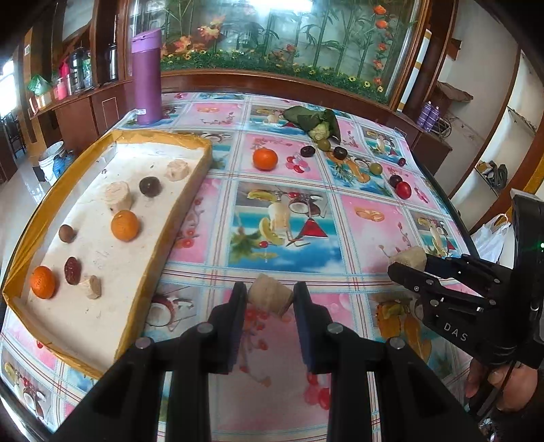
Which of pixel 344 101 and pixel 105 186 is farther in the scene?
pixel 344 101

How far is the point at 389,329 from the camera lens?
0.570ft

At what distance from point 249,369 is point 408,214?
1.079ft

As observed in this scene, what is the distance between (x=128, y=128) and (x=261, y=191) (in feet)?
1.15

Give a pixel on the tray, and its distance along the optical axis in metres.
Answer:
[177,218], 0.185 metres

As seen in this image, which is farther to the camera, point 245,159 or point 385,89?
point 385,89

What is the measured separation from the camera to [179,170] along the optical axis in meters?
0.24

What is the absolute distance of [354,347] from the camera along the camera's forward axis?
0.06m

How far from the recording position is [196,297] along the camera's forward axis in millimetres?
168

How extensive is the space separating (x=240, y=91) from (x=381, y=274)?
1225mm

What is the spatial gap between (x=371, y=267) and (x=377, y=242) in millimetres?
44

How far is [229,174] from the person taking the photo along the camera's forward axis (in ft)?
0.89

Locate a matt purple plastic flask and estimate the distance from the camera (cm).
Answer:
[147, 78], 27.5 cm

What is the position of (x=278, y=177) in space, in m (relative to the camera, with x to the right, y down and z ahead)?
(0.014, -0.079, 0.285)

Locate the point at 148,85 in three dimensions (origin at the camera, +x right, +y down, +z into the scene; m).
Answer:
(-0.244, -0.301, 0.288)

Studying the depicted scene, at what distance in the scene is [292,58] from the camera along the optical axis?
89.8 cm

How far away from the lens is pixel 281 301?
0.11m

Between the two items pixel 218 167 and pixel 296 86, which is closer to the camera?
pixel 218 167

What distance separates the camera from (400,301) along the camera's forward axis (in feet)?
0.64
